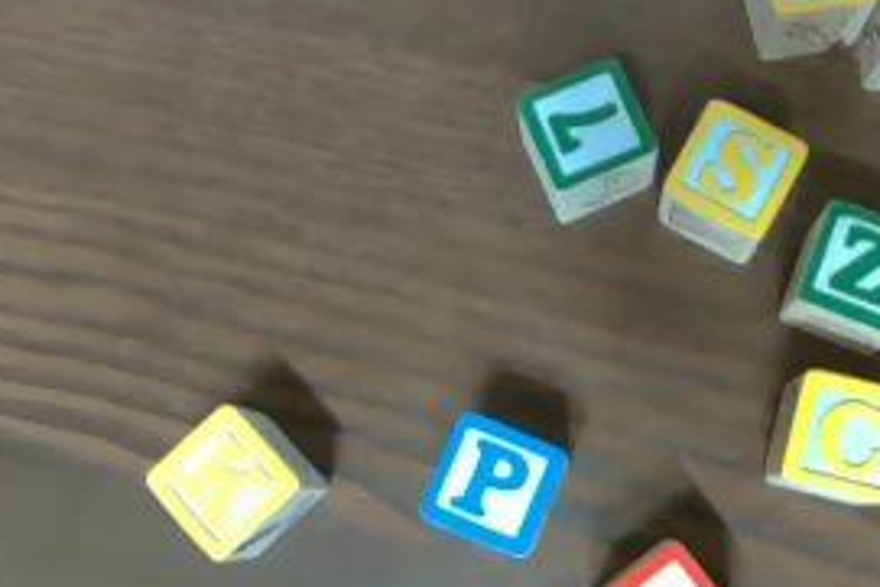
<question>What depth does the camera see the yellow cube near 745,157 at?</question>
<answer>Approx. 28.3cm.</answer>
<question>For a 1cm opening, is the yellow cube near 745,157 narrow enough? Return a boolean.</question>
<answer>False</answer>
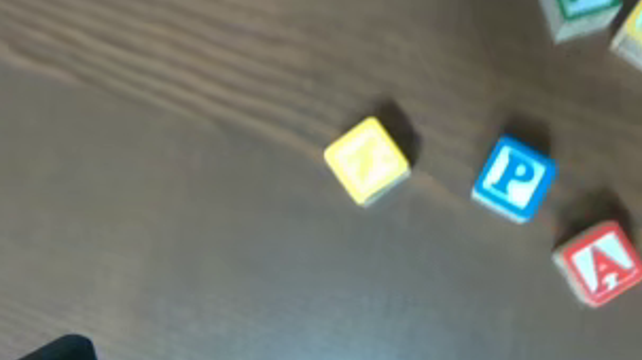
<question>What depth does the camera see the yellow cube near 365,157 at?</question>
<answer>Approx. 32.7cm.</answer>
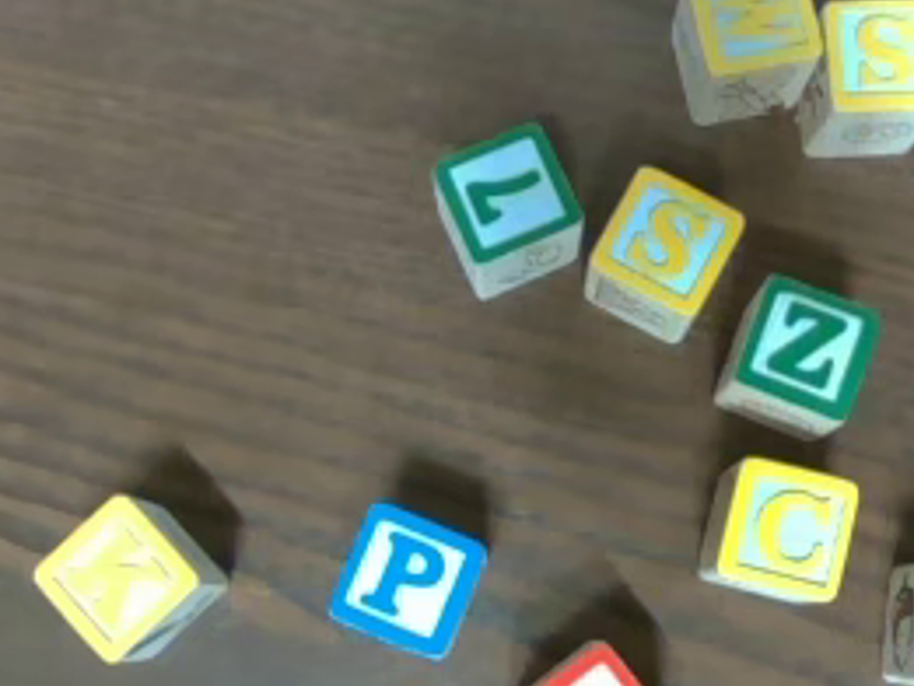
<question>What depth does the camera see the yellow cube near 677,229 at?</question>
<answer>Approx. 28.4cm.</answer>
